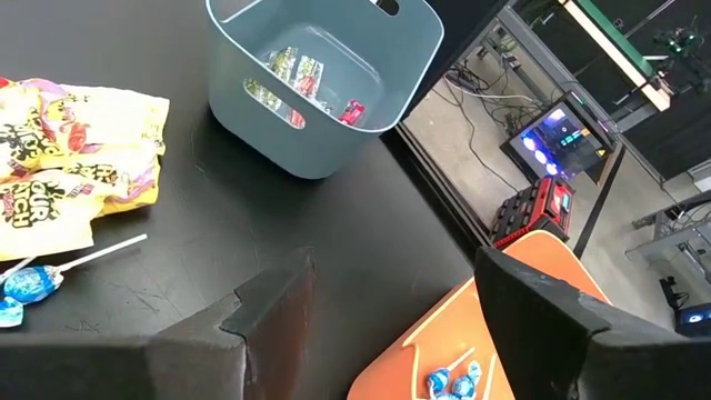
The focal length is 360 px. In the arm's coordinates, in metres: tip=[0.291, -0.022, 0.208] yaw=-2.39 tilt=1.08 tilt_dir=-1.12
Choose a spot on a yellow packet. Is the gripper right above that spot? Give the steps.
Yellow packet: at (52, 200)
Where the gripper would land: (229, 381)
Offset right in the image: about -0.135 m
Offset up in the image: about 0.078 m
Image right, in the arm's axes = (cos(yaw), sin(yaw)) = (cos(-2.39), sin(-2.39)) = (-0.731, -0.683)
Image up, in the arm's axes = (-sin(yaw), cos(yaw)) = (0.683, -0.731)
Move = offset right * image right + offset up * image up = -0.135 * (-0.731, -0.683) + 0.078 * (0.683, -0.731) = (0.152, 0.035) m
Target = tip + move = (0.291, -0.022) + (0.152, 0.035) = (0.443, 0.013) m
Distance to move = sqrt(0.152^2 + 0.035^2) = 0.156 m
Lined up (within 0.02 m)? 0.156 >= 0.02, so no
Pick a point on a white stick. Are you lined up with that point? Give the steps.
White stick: at (139, 238)
Where the gripper would land: (229, 381)
Offset right in the image: about -0.088 m
Offset up in the image: about 0.089 m
Image right, in the arm's axes = (cos(yaw), sin(yaw)) = (cos(-2.39), sin(-2.39)) = (-0.731, -0.683)
Image up, in the arm's axes = (-sin(yaw), cos(yaw)) = (0.683, -0.731)
Move = offset right * image right + offset up * image up = -0.088 * (-0.731, -0.683) + 0.089 * (0.683, -0.731) = (0.125, -0.005) m
Target = tip + move = (0.291, -0.022) + (0.125, -0.005) = (0.416, -0.027) m
Distance to move = sqrt(0.125^2 + (-0.005)^2) = 0.125 m
Lined up (within 0.02 m)? 0.125 >= 0.02, so no
